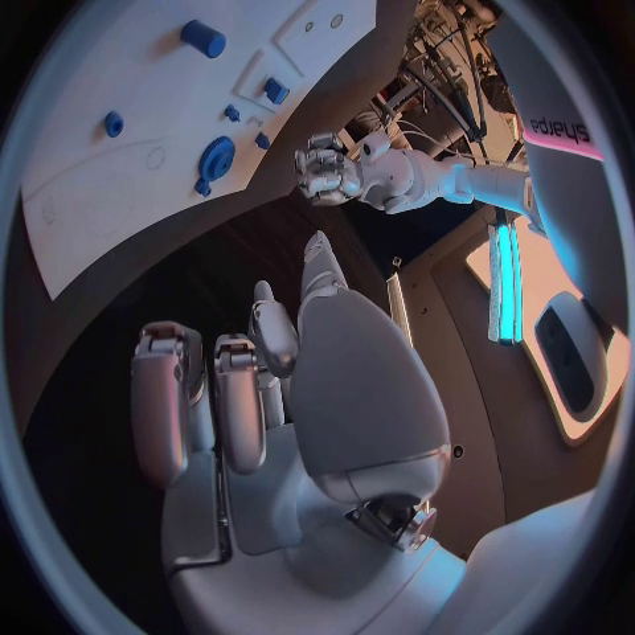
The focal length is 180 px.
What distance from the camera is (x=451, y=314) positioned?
1.547m

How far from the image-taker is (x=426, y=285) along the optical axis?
2.064 metres

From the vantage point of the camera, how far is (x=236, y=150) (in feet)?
0.753

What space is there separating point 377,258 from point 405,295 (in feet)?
2.102

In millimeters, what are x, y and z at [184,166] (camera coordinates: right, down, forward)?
(-164, -156, 163)

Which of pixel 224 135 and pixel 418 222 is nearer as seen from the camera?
pixel 224 135

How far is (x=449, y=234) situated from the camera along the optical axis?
2184mm

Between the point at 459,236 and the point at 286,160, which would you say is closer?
the point at 286,160

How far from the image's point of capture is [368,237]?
250.1cm

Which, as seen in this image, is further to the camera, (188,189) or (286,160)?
(286,160)

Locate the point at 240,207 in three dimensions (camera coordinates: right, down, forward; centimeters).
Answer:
(-20.1, -24.6, 43.9)

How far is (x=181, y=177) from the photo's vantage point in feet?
0.571

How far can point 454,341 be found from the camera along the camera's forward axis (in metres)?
1.379

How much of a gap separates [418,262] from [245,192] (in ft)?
9.058

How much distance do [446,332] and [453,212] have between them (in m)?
1.758

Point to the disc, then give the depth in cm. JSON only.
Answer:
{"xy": [214, 163], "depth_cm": 19.3}

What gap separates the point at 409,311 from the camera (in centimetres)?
207.4

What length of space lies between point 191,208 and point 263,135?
0.165 metres
